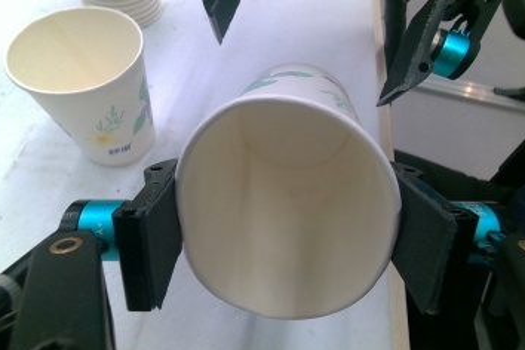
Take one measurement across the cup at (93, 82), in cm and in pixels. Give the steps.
Actual span ≈ 6.7 cm
Edge pixels: (55, 120), (142, 34)
Apparent span = √((142 - 55)² + (120 - 34)²) = 122 px
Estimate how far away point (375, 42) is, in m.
0.32
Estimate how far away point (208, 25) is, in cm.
31.6
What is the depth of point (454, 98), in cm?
111.1
